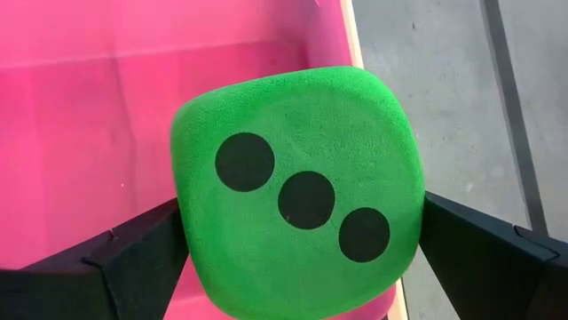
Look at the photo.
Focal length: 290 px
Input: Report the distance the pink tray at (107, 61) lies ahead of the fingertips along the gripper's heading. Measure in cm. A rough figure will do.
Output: 11 centimeters
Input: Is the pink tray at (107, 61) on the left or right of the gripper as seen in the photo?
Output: left
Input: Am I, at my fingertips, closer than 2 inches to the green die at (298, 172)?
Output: yes
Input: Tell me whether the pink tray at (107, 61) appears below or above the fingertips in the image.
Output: above
